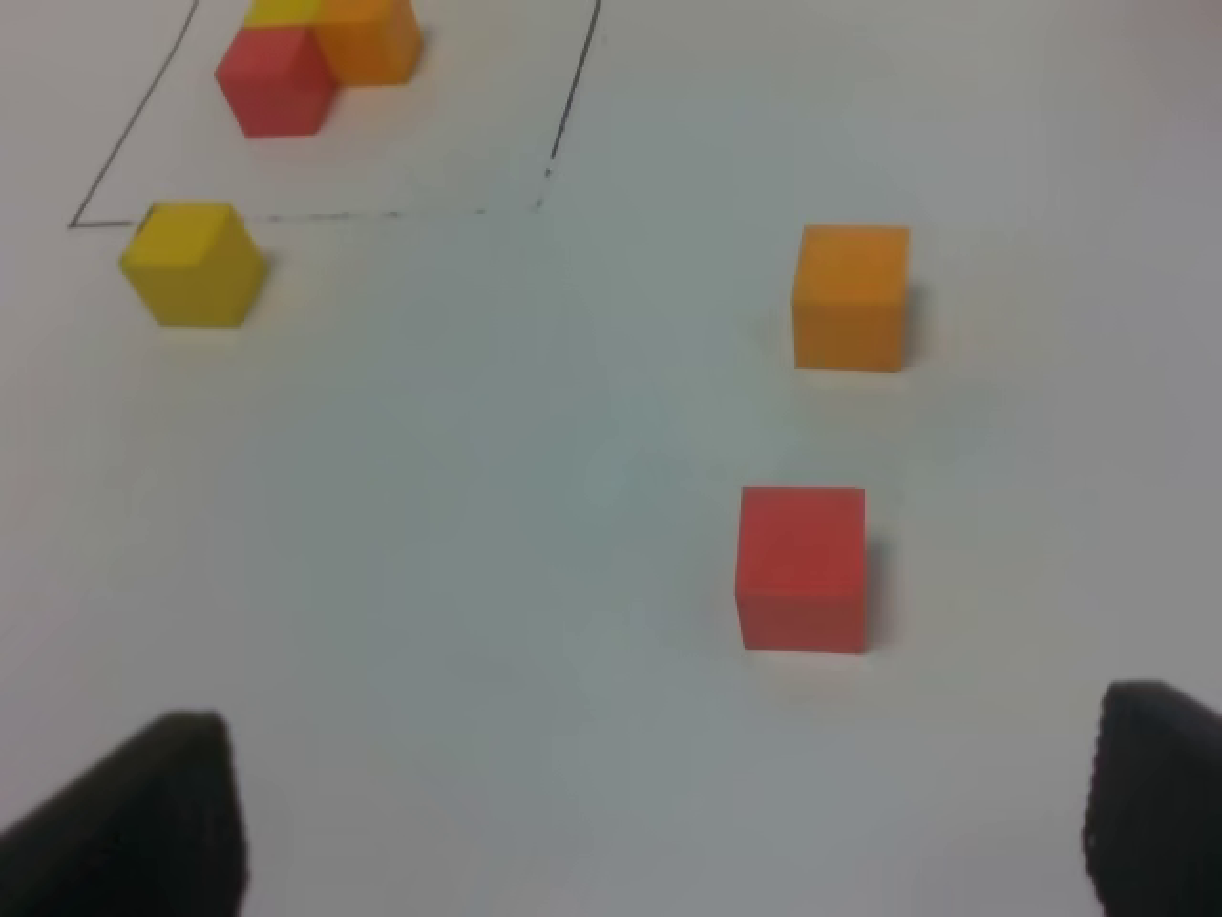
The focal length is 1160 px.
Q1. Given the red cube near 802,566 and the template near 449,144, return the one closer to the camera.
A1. red cube

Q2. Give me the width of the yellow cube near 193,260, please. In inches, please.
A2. 2.5

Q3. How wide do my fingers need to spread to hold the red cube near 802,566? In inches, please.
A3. 1.6

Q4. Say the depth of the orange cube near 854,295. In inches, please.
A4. 16.9

